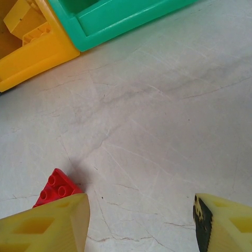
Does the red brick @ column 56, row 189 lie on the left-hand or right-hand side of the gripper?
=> left
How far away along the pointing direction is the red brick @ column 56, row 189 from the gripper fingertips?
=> 7.2 centimetres
